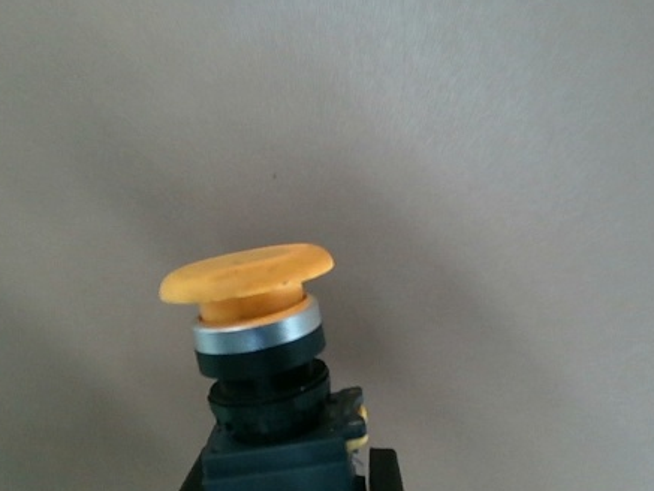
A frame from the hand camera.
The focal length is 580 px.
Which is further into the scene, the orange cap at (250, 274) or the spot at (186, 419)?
The farther one is the spot at (186, 419).

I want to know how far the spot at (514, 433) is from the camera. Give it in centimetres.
It's 24.9 centimetres away.

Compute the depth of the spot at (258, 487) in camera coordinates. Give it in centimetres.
Its depth is about 11.9 centimetres.

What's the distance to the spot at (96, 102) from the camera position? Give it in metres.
About 0.233 metres from the camera.

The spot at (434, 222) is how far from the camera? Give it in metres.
Somewhere near 0.232 metres.

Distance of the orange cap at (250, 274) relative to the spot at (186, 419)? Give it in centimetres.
Roughly 16.0 centimetres.

